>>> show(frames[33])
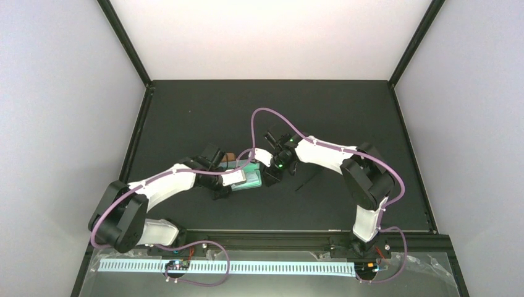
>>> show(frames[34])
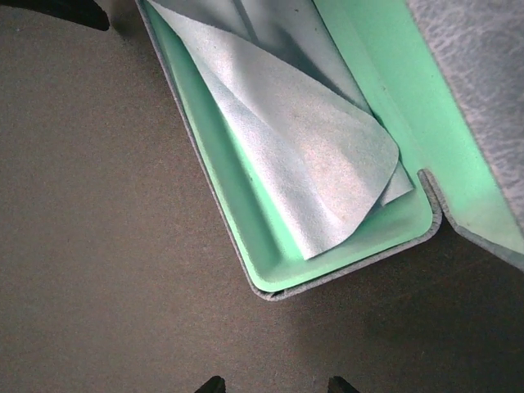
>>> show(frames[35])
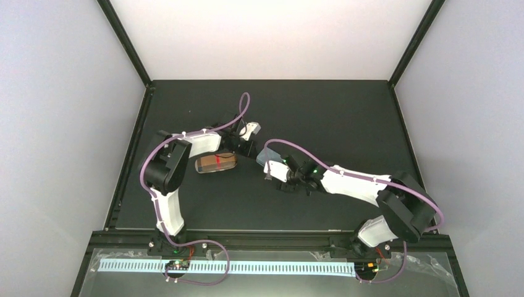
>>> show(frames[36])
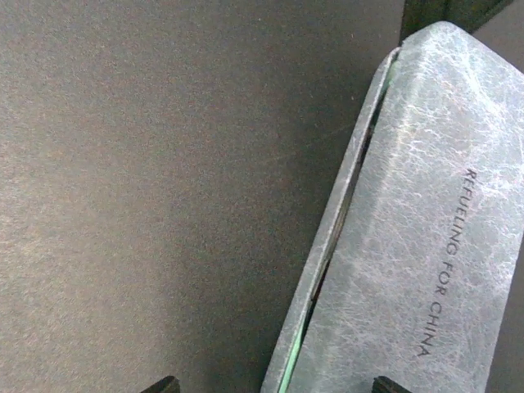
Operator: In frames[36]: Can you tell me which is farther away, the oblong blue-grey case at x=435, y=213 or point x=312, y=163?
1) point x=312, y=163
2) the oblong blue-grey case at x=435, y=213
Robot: 1)
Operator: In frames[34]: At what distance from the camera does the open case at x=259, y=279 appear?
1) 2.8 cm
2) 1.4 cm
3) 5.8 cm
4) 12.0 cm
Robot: 4)
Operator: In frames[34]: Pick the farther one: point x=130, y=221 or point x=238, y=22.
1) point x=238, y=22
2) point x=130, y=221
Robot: 2)
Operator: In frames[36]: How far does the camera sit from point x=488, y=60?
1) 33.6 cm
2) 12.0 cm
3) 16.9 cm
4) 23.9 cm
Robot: 2)
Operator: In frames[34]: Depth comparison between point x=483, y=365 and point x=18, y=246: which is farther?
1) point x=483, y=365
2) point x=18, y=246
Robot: 2)
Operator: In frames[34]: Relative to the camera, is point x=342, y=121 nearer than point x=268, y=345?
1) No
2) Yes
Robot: 2)
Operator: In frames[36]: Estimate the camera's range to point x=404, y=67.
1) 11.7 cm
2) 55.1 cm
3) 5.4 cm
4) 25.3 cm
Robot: 1)
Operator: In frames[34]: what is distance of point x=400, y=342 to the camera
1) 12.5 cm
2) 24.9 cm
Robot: 1)
